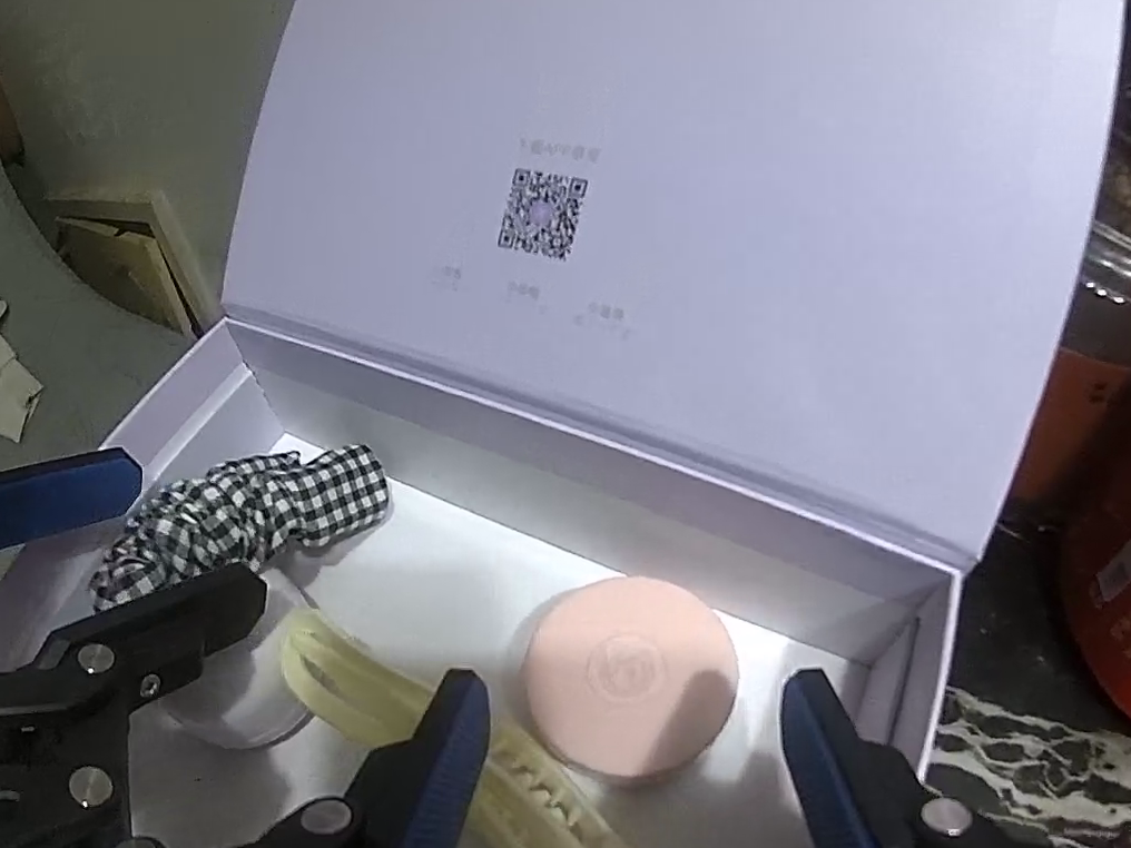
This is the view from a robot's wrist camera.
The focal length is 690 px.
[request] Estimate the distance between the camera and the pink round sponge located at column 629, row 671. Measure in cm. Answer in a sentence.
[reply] From where the picture was taken, the pink round sponge located at column 629, row 671 is about 15.3 centimetres away.
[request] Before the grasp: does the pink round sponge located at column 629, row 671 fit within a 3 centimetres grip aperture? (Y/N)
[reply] N
